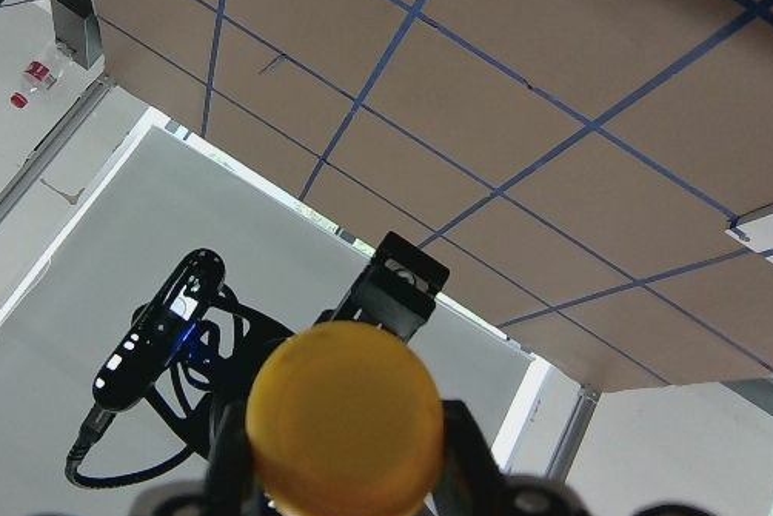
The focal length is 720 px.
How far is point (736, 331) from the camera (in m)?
1.01
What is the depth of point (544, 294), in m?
1.23
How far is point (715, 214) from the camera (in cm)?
82.6
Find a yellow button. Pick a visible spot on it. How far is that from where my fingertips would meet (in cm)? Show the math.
Where the fingertips would meet: at (344, 446), depth ≈ 16.0 cm
Yellow button: at (344, 405), depth ≈ 14.1 cm
Forward = object depth − fingertip depth = 14.1 − 16.0 = -1.9 cm
Right of the fingertips ≈ -0.2 cm
Down from the fingertips ≈ -1.5 cm
Straight-line distance = √(forward² + right² + down²) = √((-1.9)² + (-0.2)² + (-1.5)²) = 2.4 cm
